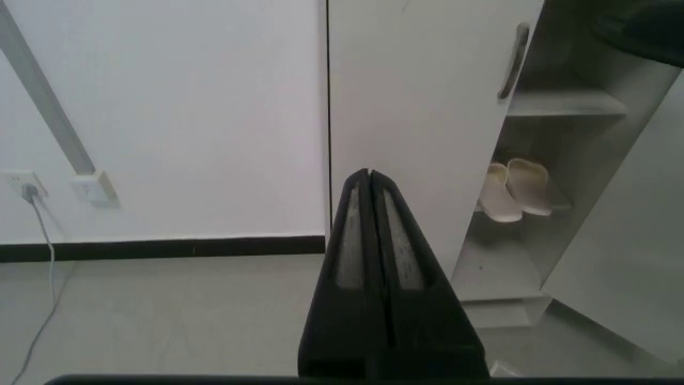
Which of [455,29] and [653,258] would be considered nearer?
[455,29]

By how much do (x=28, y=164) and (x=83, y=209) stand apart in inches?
5.86

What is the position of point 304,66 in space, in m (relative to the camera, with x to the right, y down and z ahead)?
(-0.074, -0.249, 0.676)

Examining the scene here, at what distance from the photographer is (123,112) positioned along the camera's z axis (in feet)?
2.35

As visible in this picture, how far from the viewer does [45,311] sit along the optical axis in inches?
34.47

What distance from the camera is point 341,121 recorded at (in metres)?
0.45

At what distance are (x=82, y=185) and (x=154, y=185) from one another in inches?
5.87

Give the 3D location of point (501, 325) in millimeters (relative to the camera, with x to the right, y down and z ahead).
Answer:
(386, 314, 847)

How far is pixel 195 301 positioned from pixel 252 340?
0.648ft

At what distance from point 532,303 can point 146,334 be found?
91.2 cm

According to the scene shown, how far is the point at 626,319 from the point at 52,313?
1277 mm

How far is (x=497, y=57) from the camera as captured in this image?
41.5 cm

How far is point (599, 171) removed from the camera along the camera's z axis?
60.9 cm

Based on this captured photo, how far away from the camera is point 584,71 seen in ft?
2.10

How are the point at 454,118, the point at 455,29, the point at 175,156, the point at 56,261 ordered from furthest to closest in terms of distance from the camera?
the point at 56,261 > the point at 175,156 > the point at 454,118 > the point at 455,29

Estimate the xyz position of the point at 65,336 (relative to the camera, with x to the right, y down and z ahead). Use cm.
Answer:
(-65.6, 33.3, 82.7)

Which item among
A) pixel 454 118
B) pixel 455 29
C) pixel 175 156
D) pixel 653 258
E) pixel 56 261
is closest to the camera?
pixel 455 29

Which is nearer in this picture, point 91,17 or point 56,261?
point 91,17

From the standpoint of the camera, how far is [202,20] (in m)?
0.62

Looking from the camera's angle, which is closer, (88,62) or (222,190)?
(88,62)

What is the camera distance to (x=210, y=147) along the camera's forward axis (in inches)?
30.66

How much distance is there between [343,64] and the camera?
0.40 metres

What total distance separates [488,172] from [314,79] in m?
0.39
